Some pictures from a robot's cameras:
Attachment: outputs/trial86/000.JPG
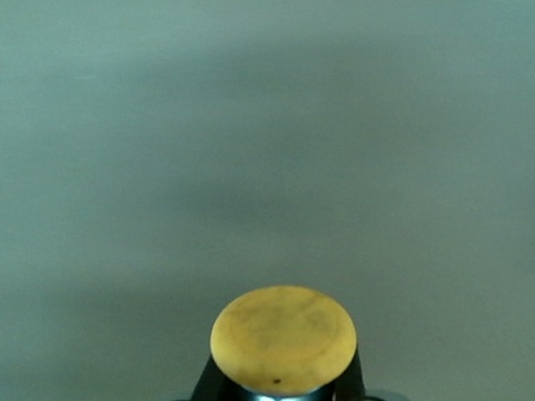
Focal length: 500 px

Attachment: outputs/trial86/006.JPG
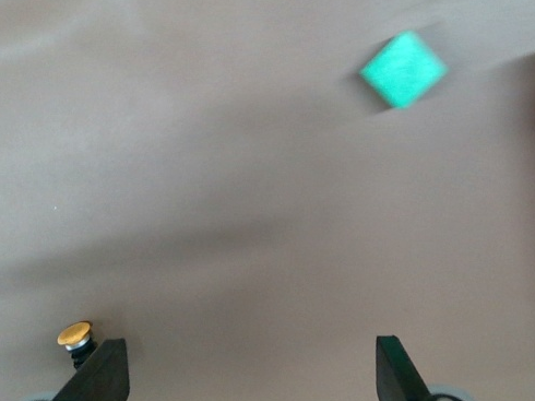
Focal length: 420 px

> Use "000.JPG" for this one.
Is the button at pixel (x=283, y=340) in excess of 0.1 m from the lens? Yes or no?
yes
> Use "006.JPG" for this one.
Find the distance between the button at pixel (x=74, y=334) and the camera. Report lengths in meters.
It's 0.536 m away.
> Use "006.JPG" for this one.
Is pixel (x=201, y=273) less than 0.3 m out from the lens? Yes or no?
no
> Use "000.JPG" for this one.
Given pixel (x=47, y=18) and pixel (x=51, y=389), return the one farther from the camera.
Pixel (x=51, y=389) sits farther back.
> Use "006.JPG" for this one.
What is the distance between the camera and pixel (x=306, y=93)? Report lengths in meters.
Estimated at 0.424 m.
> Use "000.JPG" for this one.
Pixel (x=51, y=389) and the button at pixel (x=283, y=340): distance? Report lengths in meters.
Estimated: 0.377 m.
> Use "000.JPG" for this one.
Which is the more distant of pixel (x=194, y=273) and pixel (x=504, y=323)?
pixel (x=194, y=273)
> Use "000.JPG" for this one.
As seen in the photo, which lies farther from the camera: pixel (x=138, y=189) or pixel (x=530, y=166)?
Pixel (x=138, y=189), by depth.
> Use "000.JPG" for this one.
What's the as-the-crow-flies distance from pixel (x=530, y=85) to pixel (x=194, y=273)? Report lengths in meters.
That's roughly 0.283 m.
